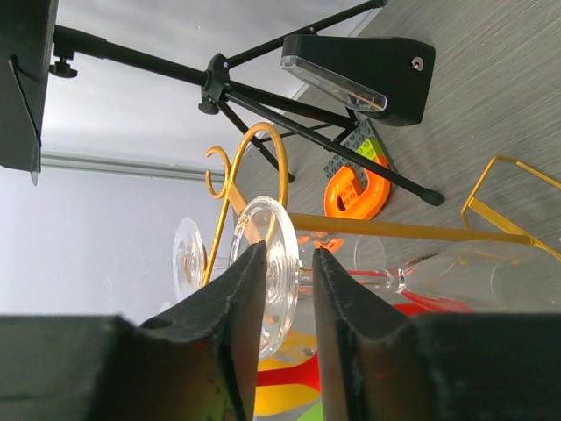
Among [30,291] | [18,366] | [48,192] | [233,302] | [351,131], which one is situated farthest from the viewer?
[48,192]

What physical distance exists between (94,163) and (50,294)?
0.320m

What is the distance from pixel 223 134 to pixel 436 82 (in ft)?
1.820

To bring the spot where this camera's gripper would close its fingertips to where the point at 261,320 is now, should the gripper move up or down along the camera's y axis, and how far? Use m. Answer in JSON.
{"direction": "down", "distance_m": 0.023}

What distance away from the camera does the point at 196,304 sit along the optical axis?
0.287 feet

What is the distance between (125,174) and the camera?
995 mm

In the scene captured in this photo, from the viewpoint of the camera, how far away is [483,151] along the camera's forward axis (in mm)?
436

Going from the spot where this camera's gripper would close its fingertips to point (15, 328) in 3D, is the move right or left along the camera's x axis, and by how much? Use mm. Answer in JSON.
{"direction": "left", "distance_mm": 26}

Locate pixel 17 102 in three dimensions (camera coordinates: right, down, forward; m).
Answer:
(-0.281, -0.116, 0.412)

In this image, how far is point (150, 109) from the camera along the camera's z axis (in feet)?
2.641

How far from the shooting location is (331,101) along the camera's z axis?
68.0 centimetres

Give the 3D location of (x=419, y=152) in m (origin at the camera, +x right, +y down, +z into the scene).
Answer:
(0.192, -0.080, 0.515)

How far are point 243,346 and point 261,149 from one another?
567mm

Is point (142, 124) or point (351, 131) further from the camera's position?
point (142, 124)

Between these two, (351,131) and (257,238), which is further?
(351,131)

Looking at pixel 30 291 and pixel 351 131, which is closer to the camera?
pixel 351 131

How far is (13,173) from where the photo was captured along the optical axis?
86.5 centimetres

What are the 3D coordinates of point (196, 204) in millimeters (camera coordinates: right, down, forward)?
(-233, -16, 1070)

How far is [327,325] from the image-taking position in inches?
3.73

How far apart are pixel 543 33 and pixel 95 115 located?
78.1 cm

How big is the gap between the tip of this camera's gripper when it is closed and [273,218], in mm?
24

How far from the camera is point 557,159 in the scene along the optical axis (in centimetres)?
36.7

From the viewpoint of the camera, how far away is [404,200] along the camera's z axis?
1.747 ft

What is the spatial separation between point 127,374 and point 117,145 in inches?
38.05

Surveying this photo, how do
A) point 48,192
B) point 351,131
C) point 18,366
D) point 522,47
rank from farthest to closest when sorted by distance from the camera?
point 48,192 → point 351,131 → point 522,47 → point 18,366

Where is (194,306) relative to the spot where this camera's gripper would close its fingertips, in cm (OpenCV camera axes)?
(-2.2, 0.5, -6.3)
